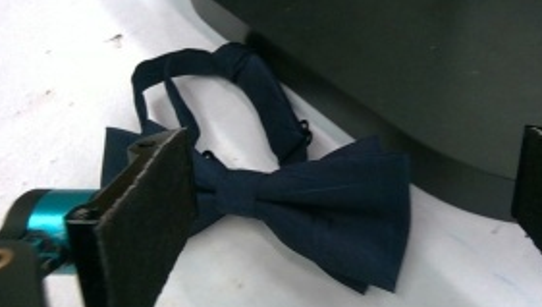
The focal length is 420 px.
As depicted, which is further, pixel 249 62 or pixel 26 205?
pixel 249 62

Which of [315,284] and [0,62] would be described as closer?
[315,284]

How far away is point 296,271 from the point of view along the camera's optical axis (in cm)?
15.5

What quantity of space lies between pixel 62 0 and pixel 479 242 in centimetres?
29.6

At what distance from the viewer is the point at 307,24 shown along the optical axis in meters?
0.23

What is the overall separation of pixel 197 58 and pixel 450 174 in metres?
0.13

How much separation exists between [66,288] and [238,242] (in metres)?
0.07

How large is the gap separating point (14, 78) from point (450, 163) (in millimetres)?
245

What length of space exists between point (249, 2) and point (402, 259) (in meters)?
0.18

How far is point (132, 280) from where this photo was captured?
74 millimetres

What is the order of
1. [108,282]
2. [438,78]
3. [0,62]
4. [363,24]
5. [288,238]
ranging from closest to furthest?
[108,282] → [288,238] → [438,78] → [363,24] → [0,62]

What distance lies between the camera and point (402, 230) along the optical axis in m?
0.14

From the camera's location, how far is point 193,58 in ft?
0.68

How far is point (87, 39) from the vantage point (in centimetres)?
26.2

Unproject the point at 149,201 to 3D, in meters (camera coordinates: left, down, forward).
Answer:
(0.022, 0.009, 0.080)

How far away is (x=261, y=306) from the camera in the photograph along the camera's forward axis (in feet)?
0.50

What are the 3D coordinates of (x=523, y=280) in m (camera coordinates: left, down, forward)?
(-0.085, 0.043, 0.135)

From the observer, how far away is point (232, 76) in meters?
0.20

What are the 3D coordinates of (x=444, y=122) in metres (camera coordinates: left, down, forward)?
(-0.075, -0.013, 0.175)

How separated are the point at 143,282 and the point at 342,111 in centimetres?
11.4

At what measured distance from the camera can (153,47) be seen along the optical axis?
245 millimetres

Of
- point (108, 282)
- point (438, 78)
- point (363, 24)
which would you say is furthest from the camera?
point (363, 24)

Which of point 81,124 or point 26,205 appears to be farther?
point 81,124
